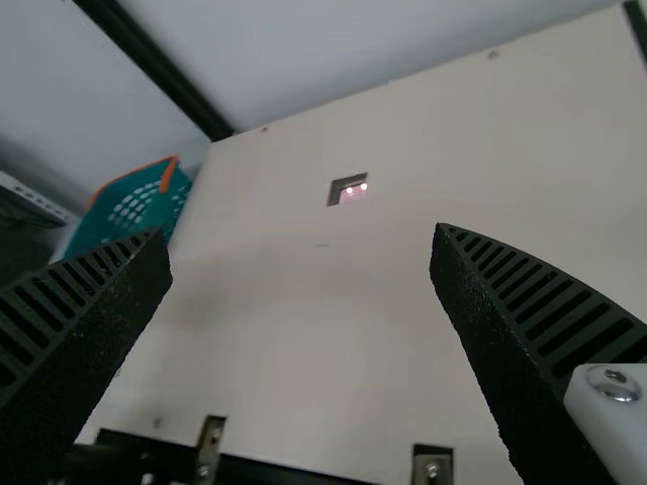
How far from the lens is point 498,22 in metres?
0.626

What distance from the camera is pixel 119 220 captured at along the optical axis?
0.973 metres

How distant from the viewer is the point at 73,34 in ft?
2.577

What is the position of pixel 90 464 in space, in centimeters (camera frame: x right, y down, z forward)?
(-29.2, 27.7, 49.0)

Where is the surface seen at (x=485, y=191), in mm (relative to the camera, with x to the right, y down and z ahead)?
(197, -62, 483)

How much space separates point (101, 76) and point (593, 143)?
36.91 inches

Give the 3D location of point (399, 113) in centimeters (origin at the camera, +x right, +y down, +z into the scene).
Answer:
(12.1, -20.7, 63.7)

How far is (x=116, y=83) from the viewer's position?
2.878 feet

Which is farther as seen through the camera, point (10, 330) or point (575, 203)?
point (575, 203)

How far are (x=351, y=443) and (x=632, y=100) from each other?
19.40 inches

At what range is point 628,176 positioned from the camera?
40.7 cm

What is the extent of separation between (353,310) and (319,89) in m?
0.491

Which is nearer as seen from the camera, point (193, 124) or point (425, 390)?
point (425, 390)

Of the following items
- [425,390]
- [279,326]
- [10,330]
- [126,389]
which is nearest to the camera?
[10,330]

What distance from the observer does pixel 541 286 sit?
84 mm

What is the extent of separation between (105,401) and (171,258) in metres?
0.266

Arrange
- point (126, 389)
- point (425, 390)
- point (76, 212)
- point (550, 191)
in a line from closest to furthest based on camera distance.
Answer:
point (425, 390)
point (550, 191)
point (126, 389)
point (76, 212)

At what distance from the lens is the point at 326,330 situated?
19.61 inches

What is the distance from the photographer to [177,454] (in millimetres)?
523

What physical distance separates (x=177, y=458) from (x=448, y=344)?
38.6 centimetres

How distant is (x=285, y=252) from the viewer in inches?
23.91

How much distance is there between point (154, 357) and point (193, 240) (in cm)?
22.1

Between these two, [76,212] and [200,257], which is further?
[76,212]
